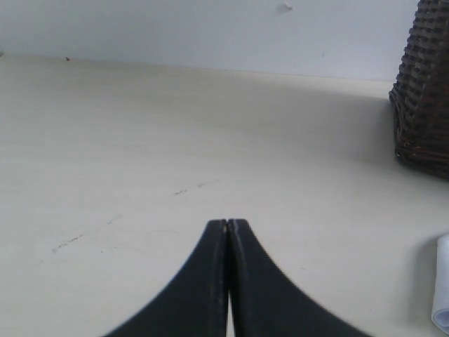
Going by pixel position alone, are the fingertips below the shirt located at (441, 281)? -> no
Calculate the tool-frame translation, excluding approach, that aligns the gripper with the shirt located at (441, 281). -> 18.6 cm to the right / 13.7 cm down
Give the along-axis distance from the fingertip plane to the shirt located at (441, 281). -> roughly 14.1 cm
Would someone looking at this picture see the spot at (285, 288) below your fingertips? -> yes
